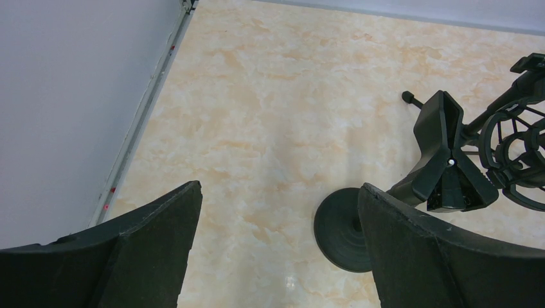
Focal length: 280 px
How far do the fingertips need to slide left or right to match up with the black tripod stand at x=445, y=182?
10.2 cm right
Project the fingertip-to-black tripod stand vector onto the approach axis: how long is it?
approx. 1.3 cm
